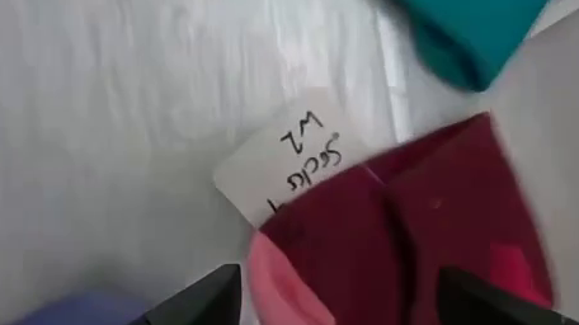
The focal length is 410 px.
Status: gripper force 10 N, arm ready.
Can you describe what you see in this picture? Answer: I see a white tag with handwriting on it lying on a pale surface, partly covered by maroon and pink fabric, with a teal item at the top right and my dark gripper fingers at the bottom.
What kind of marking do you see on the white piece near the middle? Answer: Dark handwriting
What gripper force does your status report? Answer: 10 N
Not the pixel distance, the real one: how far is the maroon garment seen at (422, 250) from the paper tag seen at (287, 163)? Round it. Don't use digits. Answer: Six centimetres.
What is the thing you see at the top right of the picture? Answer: It is a teal item that looks like folded fabric.
